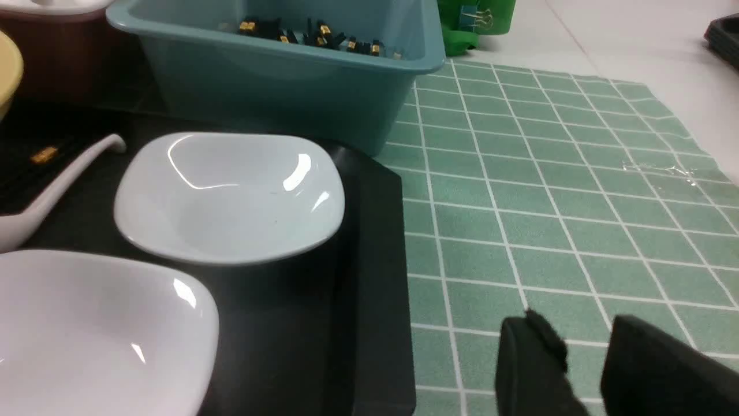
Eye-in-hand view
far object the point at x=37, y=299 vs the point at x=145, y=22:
the point at x=145, y=22
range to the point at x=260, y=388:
238mm
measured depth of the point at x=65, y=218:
305mm
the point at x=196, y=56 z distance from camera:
338mm
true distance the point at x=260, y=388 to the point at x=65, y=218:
163mm
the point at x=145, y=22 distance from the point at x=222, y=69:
52mm
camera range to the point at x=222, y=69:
345mm
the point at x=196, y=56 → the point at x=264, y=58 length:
44mm
